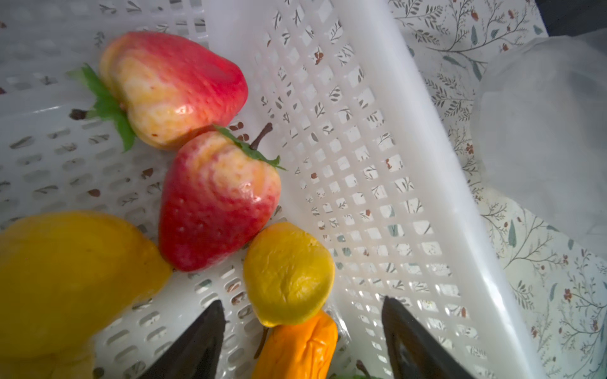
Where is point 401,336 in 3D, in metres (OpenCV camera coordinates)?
(0.036, 0.050, 0.078)

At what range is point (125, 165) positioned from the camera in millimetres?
133

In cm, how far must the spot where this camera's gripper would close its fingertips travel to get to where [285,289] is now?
1.7

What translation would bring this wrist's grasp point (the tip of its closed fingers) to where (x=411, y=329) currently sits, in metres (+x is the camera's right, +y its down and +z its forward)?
(0.038, -0.006, -0.021)

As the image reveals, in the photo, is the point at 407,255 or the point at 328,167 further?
the point at 328,167

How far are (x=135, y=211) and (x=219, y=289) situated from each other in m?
0.070

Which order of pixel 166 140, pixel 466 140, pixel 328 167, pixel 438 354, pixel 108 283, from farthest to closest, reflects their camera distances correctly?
1. pixel 466 140
2. pixel 328 167
3. pixel 166 140
4. pixel 108 283
5. pixel 438 354

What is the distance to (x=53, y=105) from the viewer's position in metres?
0.123

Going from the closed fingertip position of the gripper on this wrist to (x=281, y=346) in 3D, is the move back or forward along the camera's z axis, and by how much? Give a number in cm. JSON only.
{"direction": "forward", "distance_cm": 2.9}

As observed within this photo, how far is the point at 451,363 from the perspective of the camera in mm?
61

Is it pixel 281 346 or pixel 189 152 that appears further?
pixel 281 346

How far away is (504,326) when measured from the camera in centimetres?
8.9

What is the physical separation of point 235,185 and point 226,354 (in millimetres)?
110

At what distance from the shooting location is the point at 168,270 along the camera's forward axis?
0.121m

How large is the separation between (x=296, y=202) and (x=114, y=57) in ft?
0.424

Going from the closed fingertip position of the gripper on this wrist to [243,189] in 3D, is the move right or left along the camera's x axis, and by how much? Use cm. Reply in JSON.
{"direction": "left", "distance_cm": 2.9}

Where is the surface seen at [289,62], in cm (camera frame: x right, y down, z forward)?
(-0.8, -6.9, 12.4)

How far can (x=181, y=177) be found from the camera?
101 millimetres

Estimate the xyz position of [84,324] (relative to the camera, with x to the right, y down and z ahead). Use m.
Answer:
(-0.084, 0.048, 0.081)

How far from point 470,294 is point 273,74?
153 mm

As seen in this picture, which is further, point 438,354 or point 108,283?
point 108,283

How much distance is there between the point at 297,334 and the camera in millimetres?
123

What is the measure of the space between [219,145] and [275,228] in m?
0.054

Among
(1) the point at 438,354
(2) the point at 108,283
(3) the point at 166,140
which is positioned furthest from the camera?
(3) the point at 166,140

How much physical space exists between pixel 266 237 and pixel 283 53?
10.1 centimetres

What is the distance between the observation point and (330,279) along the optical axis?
120 millimetres

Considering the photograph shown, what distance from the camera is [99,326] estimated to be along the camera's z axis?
0.281 ft
